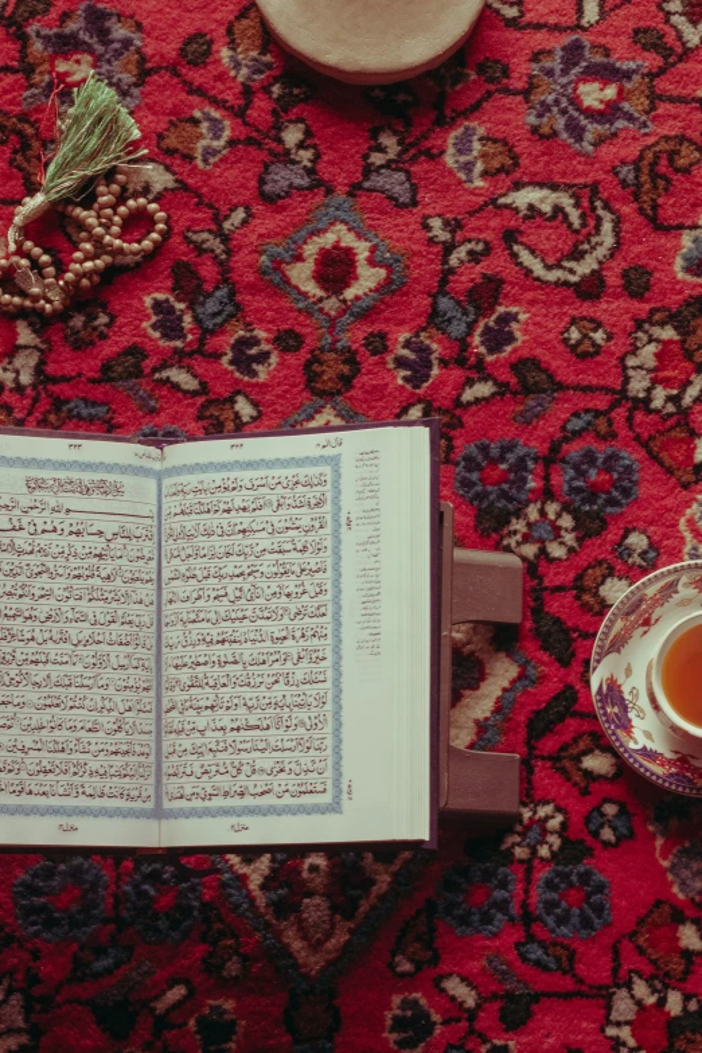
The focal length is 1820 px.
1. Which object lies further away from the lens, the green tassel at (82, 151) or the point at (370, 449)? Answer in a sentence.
The green tassel at (82, 151), it's more distant.
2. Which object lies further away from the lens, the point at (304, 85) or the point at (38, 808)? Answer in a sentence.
The point at (304, 85), it's more distant.
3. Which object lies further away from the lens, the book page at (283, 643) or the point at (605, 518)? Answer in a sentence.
The point at (605, 518), it's more distant.
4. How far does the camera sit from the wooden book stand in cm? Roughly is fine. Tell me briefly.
Roughly 116 centimetres.
